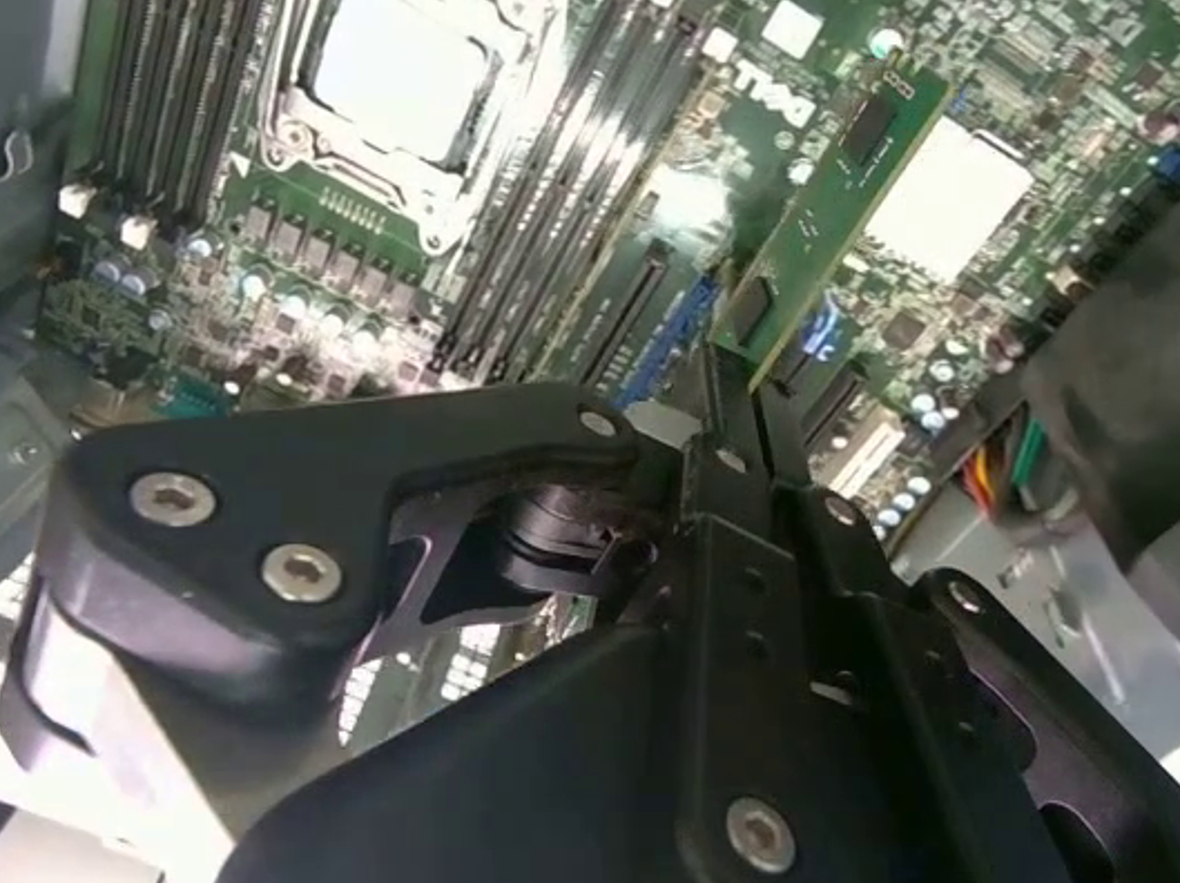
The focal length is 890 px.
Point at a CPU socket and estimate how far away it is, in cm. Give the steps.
Location: (413, 65)
Edge pixels: (269, 50), (541, 115)
Size in pixels = √((541 − 269)² + (115 − 50)²) = 280 px
Physical size ≈ 8.3 cm
Depth = focal length × physical size / size in pixels = 890 × 8.3 / 280 = 26.4 cm
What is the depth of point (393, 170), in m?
0.280
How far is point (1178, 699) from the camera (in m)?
0.209
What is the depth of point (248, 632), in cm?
6.5
